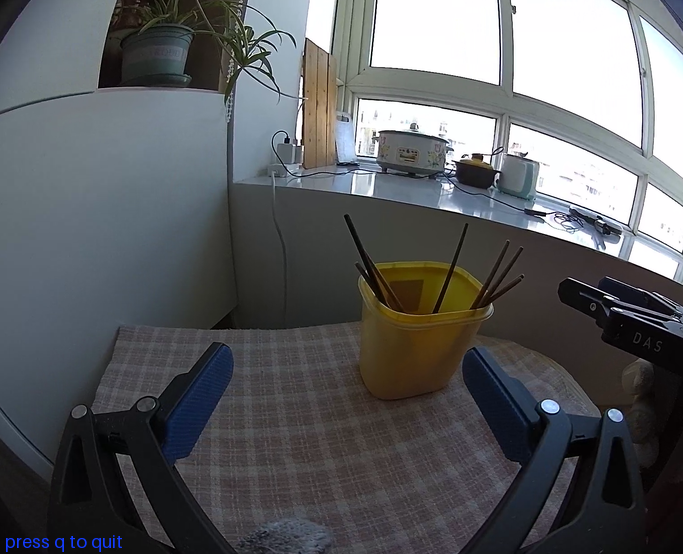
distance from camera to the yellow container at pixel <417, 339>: 0.247 m
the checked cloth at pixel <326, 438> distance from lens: 0.256 m
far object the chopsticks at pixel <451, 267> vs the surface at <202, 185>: the surface at <202, 185>
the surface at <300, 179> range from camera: 0.587 m
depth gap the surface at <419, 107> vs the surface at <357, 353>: 0.589 m
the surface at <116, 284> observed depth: 0.319 m
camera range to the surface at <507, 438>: 0.065 m
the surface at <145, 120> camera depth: 0.288 m
